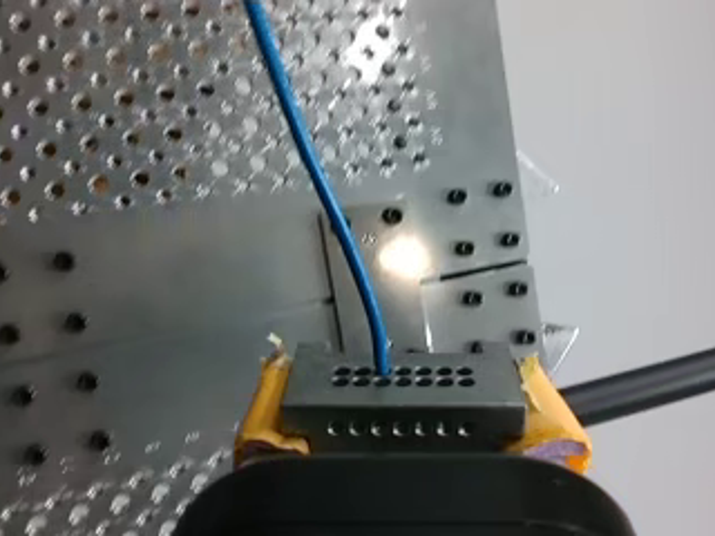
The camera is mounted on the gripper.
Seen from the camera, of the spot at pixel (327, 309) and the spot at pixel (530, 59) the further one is the spot at pixel (530, 59).
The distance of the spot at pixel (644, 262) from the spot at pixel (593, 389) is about ten centimetres.
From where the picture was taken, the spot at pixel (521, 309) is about forty centimetres away.
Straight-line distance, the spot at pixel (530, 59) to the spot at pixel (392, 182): thirteen centimetres.
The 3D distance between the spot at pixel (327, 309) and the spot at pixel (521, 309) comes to twelve centimetres.
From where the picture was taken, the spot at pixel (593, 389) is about forty-five centimetres away.
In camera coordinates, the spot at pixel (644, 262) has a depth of forty-six centimetres.
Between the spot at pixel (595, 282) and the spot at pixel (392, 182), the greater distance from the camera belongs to the spot at pixel (595, 282).
